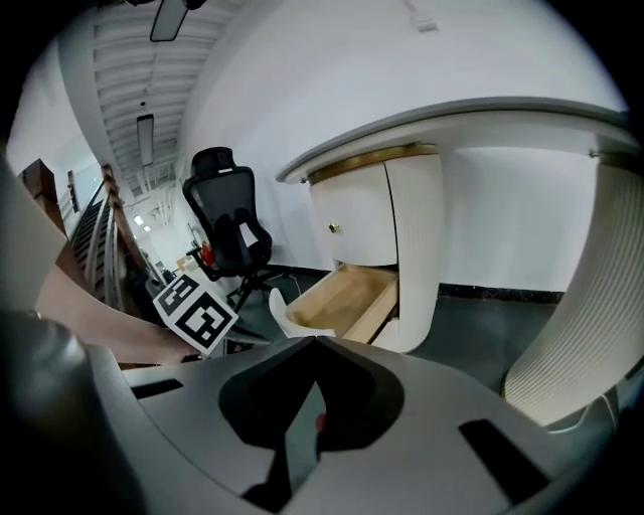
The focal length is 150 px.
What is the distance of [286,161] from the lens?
0.852 metres

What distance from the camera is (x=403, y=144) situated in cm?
20.0

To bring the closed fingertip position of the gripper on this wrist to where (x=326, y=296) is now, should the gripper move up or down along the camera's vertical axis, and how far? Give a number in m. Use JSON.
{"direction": "down", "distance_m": 0.072}

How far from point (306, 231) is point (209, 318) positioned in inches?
37.50

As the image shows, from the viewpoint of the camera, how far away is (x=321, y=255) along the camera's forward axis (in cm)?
112.4

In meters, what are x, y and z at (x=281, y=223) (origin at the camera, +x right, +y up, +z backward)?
(-0.315, 0.296, -1.182)

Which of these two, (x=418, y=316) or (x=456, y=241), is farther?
(x=456, y=241)

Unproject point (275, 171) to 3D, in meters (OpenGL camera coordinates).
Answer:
(-0.312, 0.616, -0.939)

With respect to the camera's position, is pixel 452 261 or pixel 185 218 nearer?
pixel 452 261

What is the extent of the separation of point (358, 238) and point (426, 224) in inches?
6.22

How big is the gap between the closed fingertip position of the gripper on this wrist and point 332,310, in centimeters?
41.6

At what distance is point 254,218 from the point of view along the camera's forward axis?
3.362 feet

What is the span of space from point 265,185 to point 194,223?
2817 mm

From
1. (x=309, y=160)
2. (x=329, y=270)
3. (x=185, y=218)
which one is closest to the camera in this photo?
(x=309, y=160)

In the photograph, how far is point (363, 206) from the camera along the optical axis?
297 millimetres

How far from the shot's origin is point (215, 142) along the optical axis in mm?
1098

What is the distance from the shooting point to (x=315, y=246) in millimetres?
1106

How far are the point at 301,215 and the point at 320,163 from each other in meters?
0.811

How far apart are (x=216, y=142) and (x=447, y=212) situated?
6.266 feet

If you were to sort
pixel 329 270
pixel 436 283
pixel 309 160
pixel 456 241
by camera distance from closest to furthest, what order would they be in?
1. pixel 309 160
2. pixel 436 283
3. pixel 456 241
4. pixel 329 270

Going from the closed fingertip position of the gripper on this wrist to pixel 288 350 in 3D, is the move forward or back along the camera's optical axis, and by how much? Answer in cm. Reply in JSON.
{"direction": "back", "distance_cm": 2.1}

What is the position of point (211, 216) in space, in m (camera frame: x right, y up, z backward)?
(-0.642, 0.259, -0.768)

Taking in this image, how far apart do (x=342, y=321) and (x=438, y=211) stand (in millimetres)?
396

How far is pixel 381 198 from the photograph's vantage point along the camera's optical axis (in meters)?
0.278

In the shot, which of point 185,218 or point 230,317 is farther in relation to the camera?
point 185,218

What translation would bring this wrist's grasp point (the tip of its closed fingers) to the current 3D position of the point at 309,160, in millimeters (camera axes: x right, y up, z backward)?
(-12, 230, -133)

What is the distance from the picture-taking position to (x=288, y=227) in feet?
3.806
